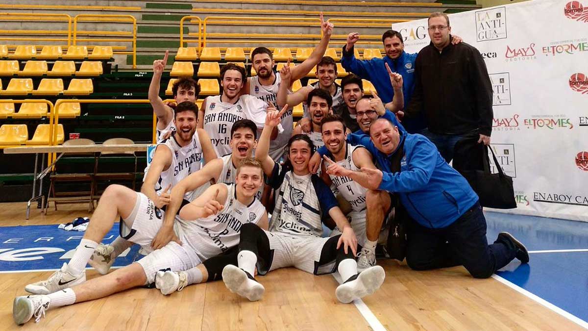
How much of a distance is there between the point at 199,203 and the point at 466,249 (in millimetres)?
1958

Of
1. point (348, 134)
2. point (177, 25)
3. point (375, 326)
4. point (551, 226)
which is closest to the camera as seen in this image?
point (375, 326)

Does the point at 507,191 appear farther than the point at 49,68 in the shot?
No

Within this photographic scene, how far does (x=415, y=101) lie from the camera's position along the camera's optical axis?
13.8 feet

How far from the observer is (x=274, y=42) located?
11.2 metres

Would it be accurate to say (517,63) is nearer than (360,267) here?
No

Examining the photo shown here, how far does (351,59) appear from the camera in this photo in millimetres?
4566

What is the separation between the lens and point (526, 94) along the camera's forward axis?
5500 millimetres

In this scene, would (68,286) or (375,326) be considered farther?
(68,286)

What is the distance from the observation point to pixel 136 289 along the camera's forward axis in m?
2.91

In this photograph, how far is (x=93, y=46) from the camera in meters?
10.5

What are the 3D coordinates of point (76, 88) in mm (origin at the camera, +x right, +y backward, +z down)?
(-4326, -8484, -1531)

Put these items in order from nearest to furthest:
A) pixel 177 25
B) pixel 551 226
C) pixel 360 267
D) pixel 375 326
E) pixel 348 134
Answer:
pixel 375 326 → pixel 360 267 → pixel 348 134 → pixel 551 226 → pixel 177 25

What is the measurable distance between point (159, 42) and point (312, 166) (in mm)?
9102

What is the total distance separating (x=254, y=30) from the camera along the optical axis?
11906 mm

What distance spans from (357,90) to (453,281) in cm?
187

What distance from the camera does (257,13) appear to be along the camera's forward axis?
39.7 ft

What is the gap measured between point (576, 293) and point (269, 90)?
303 cm

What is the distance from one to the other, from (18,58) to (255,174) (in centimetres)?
865

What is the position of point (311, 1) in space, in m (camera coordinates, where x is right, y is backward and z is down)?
(0.52, -12.76, -4.90)

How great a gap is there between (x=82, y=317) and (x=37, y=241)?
2.44m

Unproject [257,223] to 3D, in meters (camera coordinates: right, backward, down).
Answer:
(-0.28, -3.26, 0.45)

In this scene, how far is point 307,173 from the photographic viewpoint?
3.57 metres
